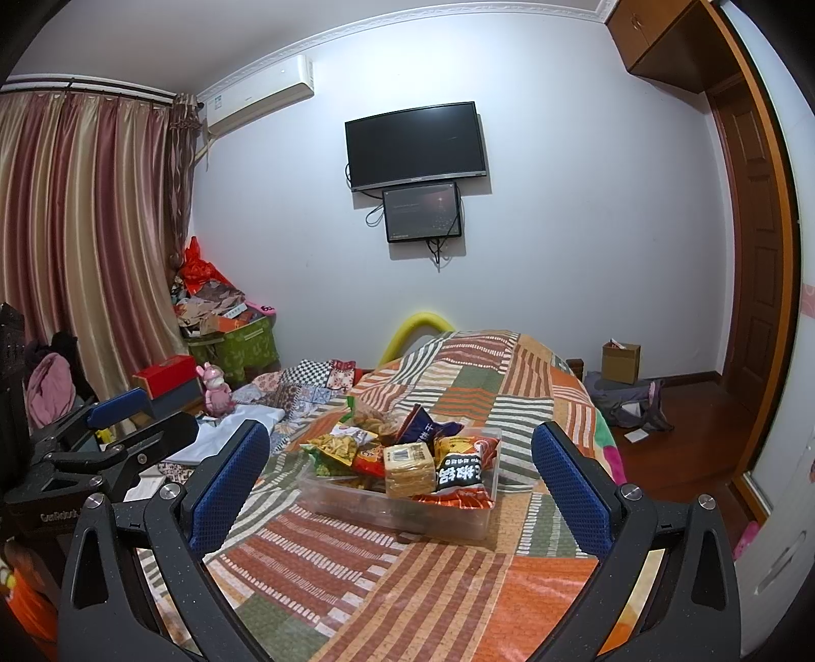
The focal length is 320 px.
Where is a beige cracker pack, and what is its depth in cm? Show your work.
Position in the image: (409, 461)
Opposite edges: (384, 472), (435, 468)
Size in the image = √((435 − 384)² + (472 − 468)²) = 51 px
Physical size ≈ 5.4 cm
Distance = focal length × physical size ÷ size in the image = 320 × 5.4 ÷ 51 = 33.9 cm
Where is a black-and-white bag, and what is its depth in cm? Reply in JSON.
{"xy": [458, 474], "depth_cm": 31.4}
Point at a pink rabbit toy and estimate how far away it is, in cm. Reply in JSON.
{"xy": [216, 390], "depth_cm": 109.5}
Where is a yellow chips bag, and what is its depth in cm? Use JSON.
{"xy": [336, 448], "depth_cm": 38.1}
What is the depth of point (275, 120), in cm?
158.1
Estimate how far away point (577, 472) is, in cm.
8.3
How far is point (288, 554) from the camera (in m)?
0.30
